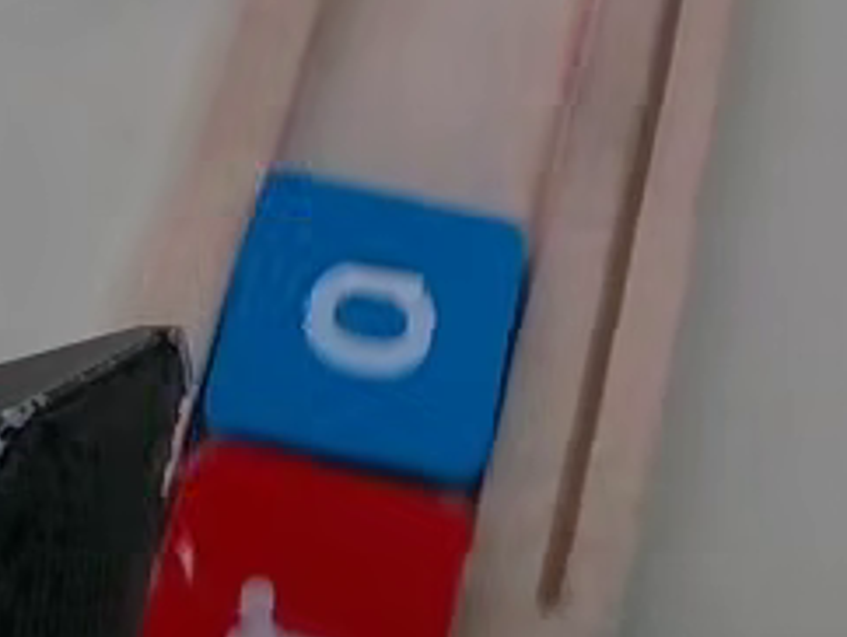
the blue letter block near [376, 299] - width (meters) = 0.030
